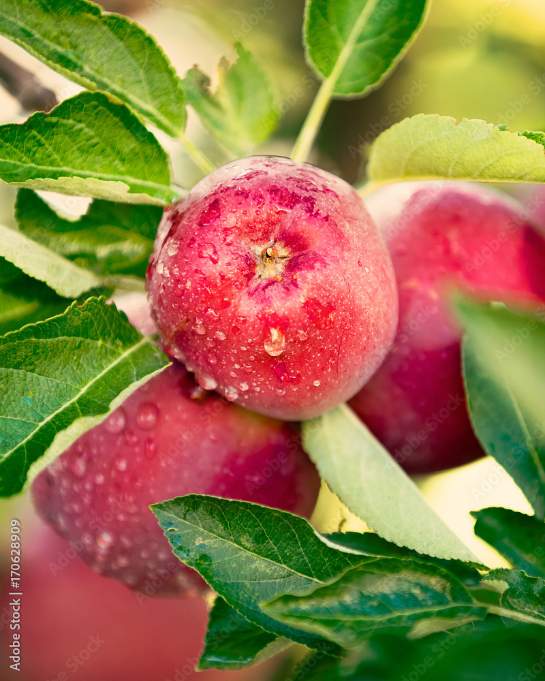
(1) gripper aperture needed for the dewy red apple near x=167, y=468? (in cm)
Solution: About 7.8 centimetres across.
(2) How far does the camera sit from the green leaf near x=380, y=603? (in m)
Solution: Close to 0.218 metres.
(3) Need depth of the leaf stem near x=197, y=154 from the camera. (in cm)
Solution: Approximately 26.8 centimetres.
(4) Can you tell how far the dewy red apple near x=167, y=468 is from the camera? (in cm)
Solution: About 26.4 centimetres from the camera.
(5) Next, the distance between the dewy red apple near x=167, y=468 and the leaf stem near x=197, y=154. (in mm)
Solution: approx 91 millimetres
